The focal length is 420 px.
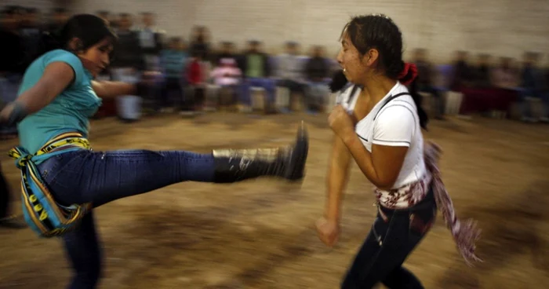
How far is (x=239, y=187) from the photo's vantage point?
4793mm

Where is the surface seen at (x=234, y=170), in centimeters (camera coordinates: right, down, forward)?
(-17, 11, 181)

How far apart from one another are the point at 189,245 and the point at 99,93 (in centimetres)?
164

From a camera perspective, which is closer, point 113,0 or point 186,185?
point 186,185

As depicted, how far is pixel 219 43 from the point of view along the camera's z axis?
10.8m

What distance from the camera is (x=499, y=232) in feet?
12.5

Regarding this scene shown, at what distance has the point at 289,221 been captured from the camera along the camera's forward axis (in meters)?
3.91

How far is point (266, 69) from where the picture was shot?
9.14 m

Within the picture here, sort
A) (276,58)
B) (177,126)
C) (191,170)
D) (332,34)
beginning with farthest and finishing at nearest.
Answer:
(332,34), (276,58), (177,126), (191,170)

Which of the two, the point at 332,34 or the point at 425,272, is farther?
the point at 332,34

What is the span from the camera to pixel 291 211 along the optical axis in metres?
4.14

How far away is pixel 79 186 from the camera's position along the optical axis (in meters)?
1.68

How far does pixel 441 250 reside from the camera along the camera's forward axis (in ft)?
11.3

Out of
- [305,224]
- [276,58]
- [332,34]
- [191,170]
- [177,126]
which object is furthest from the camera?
[332,34]

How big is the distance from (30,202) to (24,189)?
64 millimetres

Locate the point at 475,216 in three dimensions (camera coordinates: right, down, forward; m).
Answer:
(1.98, 0.71, 4.16)

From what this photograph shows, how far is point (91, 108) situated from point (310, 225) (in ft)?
8.03

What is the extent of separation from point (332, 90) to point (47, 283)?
235 cm

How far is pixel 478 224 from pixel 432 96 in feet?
17.3

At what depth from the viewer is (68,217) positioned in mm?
1731

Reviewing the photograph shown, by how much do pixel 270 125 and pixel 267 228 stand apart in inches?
171

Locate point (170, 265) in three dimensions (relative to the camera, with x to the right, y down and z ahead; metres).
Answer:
(-0.77, 0.89, 3.13)

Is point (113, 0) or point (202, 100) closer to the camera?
point (202, 100)
